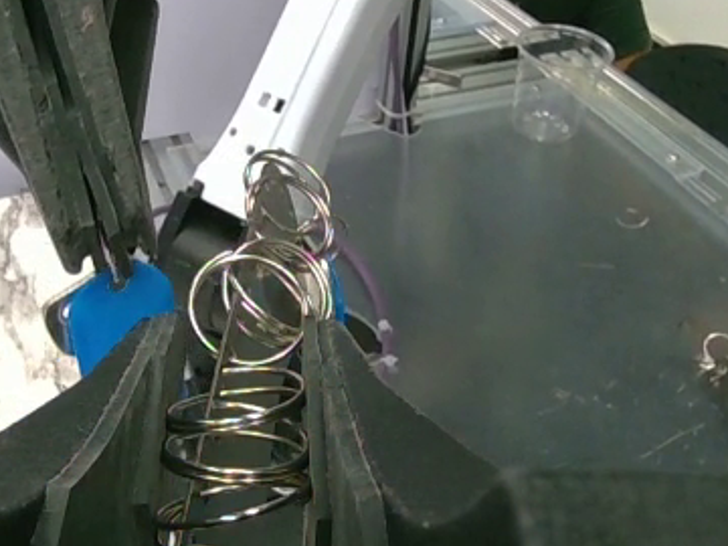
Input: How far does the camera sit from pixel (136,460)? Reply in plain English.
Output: Seen from the camera, pixel (136,460) lies at a depth of 3.8 inches.
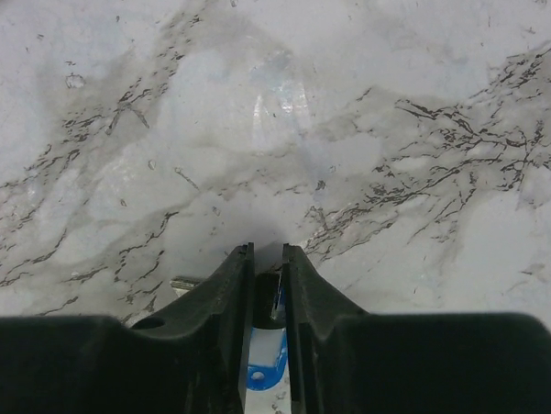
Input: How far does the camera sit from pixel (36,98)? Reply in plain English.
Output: Seen from the camera, pixel (36,98) lies at a depth of 5.2 inches.
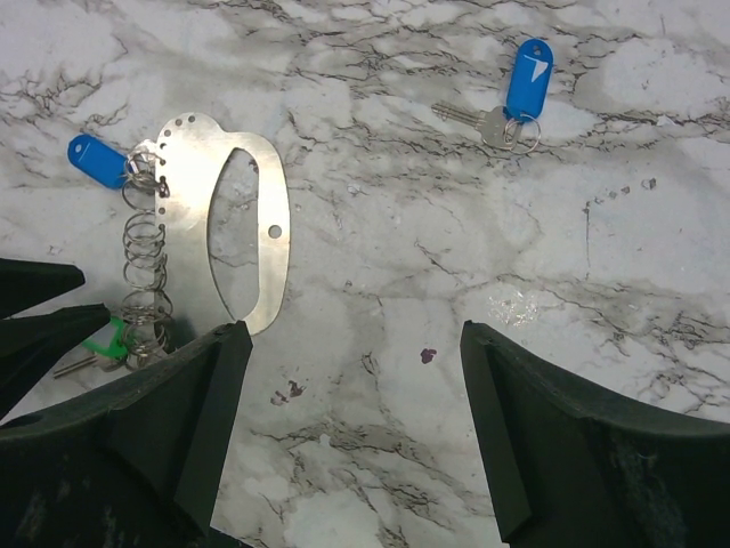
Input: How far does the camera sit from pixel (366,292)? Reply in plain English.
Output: Seen from the camera, pixel (366,292) lies at a depth of 10.2 inches.
